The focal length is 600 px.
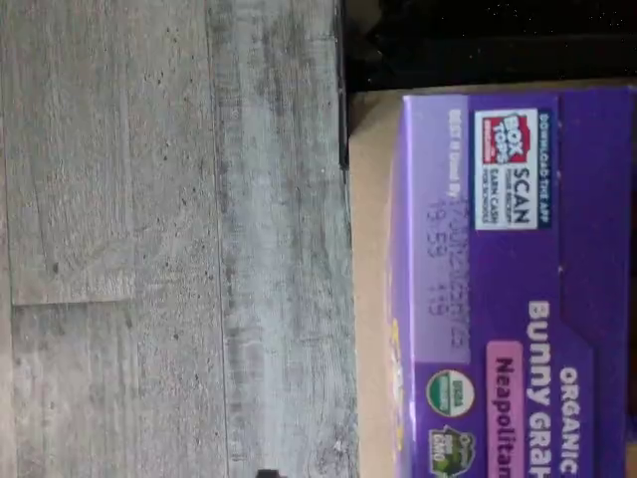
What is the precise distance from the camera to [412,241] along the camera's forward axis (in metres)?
0.126

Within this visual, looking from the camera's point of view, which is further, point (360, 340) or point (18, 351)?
point (18, 351)

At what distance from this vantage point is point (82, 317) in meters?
0.403

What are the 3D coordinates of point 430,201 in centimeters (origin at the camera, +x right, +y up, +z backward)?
(2.2, 1.0, -12.5)

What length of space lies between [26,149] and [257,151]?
15.5 cm

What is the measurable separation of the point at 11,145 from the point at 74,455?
21.1 cm

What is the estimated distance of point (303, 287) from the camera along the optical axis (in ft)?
1.313

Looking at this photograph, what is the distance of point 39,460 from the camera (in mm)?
403

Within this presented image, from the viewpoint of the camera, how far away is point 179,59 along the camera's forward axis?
40.4cm

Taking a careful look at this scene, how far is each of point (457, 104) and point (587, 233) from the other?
3.7cm

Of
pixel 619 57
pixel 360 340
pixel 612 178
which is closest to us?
pixel 612 178

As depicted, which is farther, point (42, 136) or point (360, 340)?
point (42, 136)

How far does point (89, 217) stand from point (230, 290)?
0.106 m

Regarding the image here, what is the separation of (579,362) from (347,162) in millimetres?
270

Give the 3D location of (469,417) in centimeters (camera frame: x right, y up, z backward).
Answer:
(2.9, -3.5, -12.5)

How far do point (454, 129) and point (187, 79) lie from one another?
31.7 centimetres

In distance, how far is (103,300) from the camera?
15.87 inches

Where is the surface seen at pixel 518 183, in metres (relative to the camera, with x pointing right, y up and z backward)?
(0.039, 0.013, -0.123)

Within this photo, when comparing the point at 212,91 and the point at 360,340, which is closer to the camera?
the point at 360,340

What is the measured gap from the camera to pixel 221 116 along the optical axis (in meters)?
0.403

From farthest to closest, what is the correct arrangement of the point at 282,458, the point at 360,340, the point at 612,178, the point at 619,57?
the point at 282,458, the point at 360,340, the point at 619,57, the point at 612,178

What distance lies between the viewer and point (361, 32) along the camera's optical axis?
0.267 m

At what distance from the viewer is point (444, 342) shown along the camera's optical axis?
12.5 centimetres
